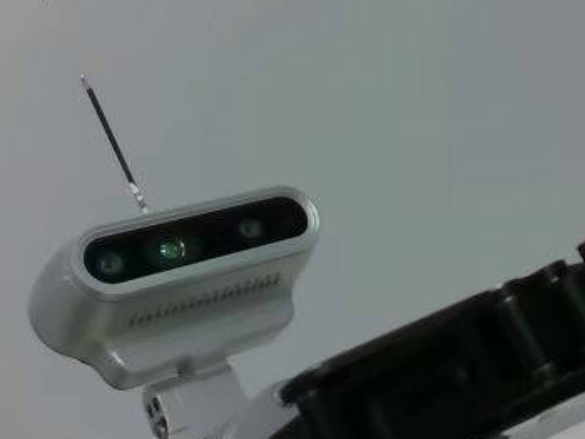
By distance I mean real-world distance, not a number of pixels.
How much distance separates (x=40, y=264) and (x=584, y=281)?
559 millimetres

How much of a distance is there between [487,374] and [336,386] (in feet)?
0.114

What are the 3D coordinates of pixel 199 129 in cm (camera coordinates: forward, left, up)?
(73.1, 6.7, 6.5)

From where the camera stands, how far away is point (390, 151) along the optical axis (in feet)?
2.483

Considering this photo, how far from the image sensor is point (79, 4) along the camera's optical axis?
707mm

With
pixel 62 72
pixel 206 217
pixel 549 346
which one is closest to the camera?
pixel 549 346

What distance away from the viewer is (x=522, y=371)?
8.92 inches

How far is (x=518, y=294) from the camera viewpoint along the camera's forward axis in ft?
0.743

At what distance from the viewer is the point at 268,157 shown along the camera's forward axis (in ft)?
2.435

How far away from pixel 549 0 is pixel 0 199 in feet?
1.408

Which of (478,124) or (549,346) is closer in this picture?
(549,346)

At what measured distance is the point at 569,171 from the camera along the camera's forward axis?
0.784m

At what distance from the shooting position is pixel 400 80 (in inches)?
29.58

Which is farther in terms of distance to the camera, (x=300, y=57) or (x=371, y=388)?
(x=300, y=57)

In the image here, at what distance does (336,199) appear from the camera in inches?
29.72

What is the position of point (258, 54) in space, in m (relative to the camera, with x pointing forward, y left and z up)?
(0.731, 0.025, 0.120)

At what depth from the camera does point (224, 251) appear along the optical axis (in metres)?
0.386

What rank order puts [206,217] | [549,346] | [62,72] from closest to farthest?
1. [549,346]
2. [206,217]
3. [62,72]

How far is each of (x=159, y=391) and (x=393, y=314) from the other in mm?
412

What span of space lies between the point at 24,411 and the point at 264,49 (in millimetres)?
308

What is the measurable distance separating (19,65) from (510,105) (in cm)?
36.0

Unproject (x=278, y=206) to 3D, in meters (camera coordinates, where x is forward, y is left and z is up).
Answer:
(0.404, 0.006, 0.005)
